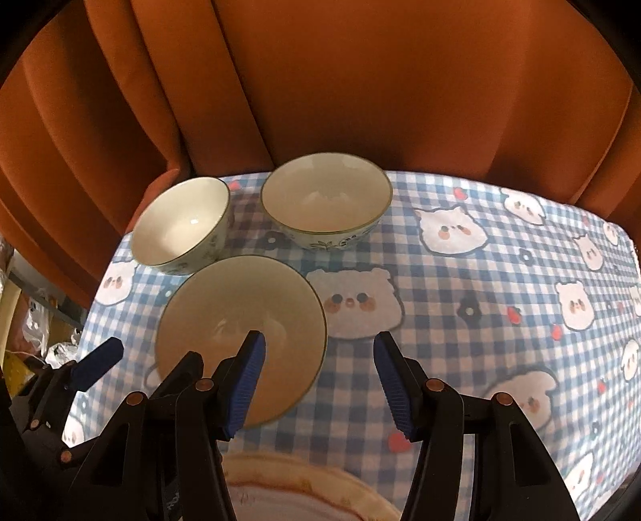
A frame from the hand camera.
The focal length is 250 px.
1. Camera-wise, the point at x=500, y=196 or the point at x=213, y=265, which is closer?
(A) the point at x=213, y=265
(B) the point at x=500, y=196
A
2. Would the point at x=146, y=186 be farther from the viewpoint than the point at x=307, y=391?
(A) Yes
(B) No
A
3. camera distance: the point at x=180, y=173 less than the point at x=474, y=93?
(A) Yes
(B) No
B
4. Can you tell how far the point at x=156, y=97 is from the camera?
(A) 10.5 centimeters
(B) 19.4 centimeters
B
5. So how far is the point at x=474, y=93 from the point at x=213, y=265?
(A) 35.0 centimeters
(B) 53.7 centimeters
A
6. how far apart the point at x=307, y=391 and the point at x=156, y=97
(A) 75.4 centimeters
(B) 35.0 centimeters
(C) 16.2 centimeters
B
